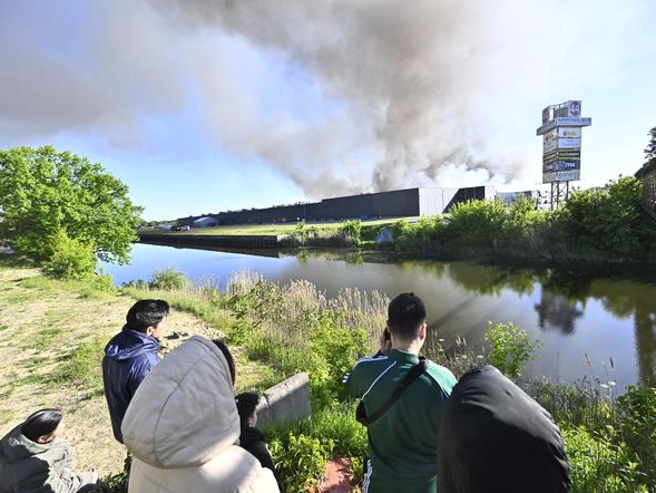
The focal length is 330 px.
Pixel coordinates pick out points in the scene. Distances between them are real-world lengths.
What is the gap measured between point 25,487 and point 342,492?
8.37 ft

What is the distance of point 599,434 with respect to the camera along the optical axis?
15.2ft

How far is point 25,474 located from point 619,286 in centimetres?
2030

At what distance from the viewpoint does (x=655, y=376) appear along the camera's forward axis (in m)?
7.68

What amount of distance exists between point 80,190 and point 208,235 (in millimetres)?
33384

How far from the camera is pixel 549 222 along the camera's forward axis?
73.0ft

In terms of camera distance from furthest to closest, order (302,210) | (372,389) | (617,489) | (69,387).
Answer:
(302,210)
(69,387)
(617,489)
(372,389)

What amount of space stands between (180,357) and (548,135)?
165 feet

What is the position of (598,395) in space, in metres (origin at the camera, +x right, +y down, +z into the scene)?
(4.85, 2.67, 5.90)

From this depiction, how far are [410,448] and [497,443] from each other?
1077 millimetres

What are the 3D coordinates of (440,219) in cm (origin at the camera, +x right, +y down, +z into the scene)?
(1005, -243, 2927)

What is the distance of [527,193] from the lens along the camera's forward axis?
5307cm

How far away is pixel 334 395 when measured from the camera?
183 inches

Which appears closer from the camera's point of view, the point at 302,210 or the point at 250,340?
the point at 250,340

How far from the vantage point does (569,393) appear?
5.72 metres

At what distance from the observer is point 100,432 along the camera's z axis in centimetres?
459

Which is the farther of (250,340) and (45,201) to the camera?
(45,201)

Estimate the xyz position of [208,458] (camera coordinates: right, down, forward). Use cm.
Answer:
(-42, 75, 114)

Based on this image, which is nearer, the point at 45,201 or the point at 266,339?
the point at 266,339

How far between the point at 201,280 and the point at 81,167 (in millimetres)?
11716

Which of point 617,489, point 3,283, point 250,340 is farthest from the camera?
point 3,283

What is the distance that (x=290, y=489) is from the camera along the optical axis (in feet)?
9.33

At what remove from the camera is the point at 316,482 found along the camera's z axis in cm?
297
